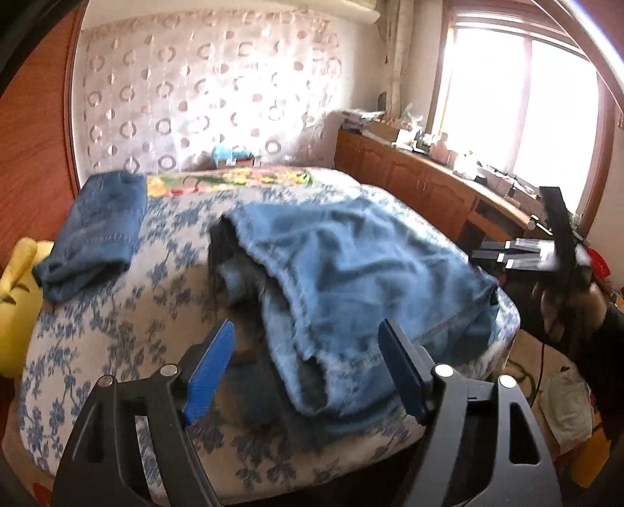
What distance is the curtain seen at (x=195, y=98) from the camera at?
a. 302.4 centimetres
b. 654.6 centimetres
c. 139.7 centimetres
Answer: c
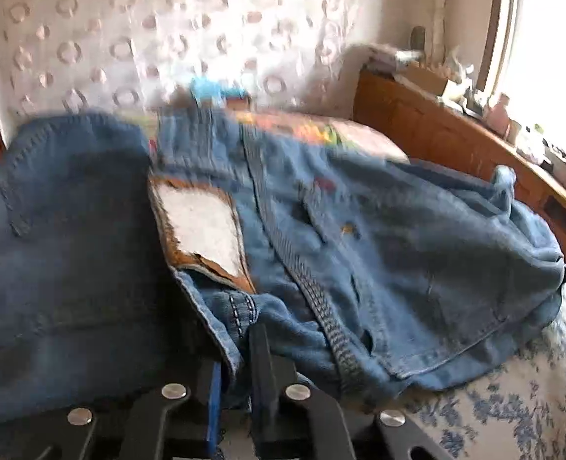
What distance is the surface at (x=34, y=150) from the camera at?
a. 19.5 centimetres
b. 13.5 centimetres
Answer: a
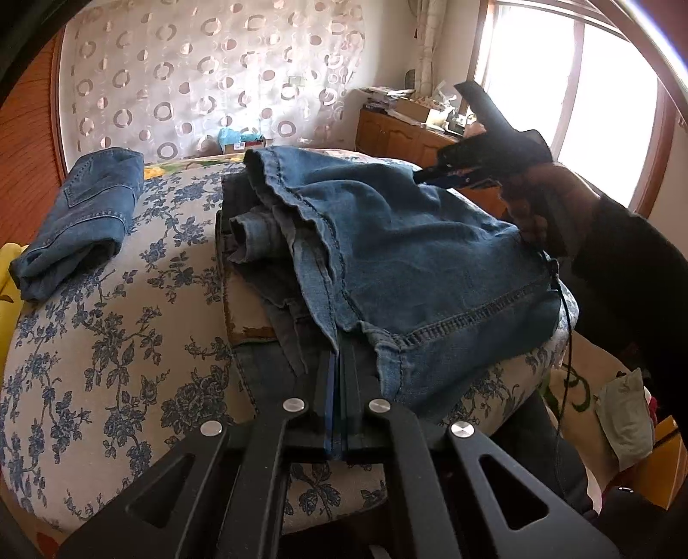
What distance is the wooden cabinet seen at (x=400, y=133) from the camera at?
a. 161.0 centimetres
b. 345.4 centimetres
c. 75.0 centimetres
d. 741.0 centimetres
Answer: a
